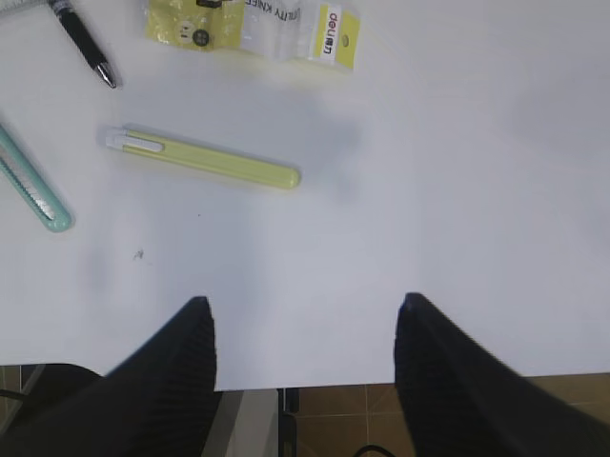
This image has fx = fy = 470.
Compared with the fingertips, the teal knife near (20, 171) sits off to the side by 18 centimetres left.
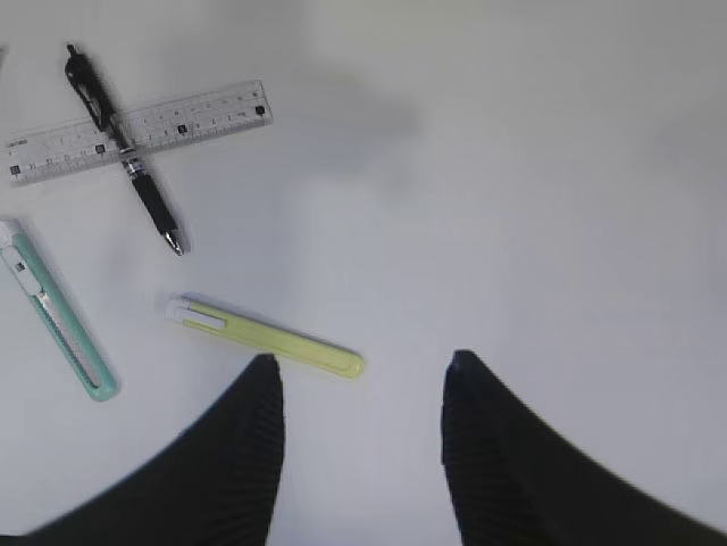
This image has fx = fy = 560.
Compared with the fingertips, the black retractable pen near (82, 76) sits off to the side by 17 centimetres left.
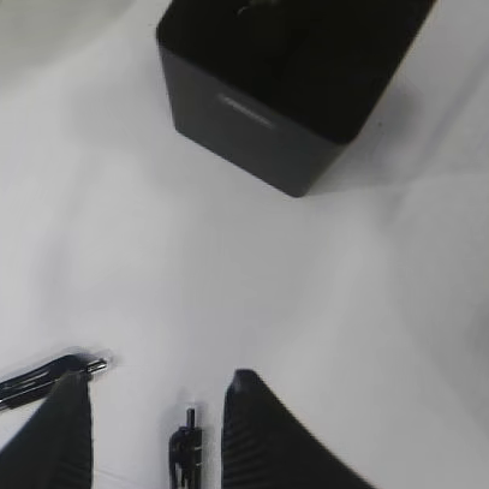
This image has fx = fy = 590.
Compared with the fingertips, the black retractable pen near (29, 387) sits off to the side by 6 centimetres left.
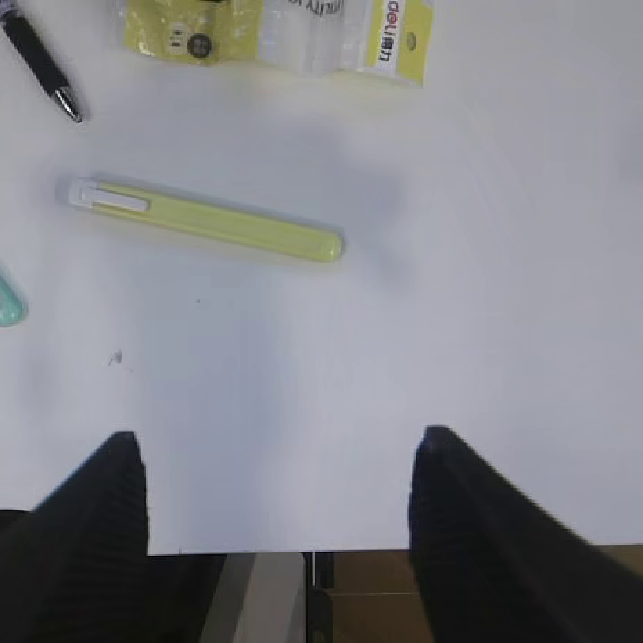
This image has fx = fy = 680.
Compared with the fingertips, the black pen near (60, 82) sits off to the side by 9 centimetres left.
